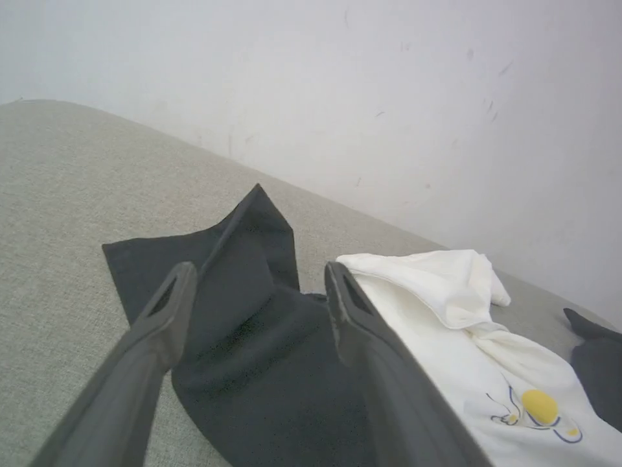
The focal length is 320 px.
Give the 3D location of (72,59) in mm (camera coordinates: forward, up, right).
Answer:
(523, 323, -439)

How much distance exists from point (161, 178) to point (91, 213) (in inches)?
3.89

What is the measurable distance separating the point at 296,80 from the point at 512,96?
1.177 feet

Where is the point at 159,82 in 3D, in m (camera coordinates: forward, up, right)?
(0.549, 0.277, -0.278)

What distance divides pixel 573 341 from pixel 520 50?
1.405ft

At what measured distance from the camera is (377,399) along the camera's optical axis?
2.72 inches

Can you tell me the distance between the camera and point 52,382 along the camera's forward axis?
0.515ft

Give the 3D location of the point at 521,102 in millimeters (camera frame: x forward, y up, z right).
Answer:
(558, 217, 349)

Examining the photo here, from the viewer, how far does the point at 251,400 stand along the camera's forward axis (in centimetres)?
18.5

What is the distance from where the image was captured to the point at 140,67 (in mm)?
533

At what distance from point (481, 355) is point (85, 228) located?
1.106 ft

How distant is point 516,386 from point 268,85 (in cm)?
52.8

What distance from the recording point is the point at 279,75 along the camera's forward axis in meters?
0.541

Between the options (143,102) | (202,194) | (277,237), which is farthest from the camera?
(143,102)

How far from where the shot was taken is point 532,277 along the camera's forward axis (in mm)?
769

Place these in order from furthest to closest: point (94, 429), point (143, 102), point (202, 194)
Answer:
point (143, 102) > point (202, 194) > point (94, 429)

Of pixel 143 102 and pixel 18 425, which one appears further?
pixel 143 102

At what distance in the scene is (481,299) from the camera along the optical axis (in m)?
0.321

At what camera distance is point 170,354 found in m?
0.077

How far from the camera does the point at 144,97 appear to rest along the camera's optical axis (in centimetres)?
56.4

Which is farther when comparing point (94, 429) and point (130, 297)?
point (130, 297)

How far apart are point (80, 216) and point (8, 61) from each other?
57.6 cm

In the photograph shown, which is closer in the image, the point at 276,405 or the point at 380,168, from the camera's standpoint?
the point at 276,405
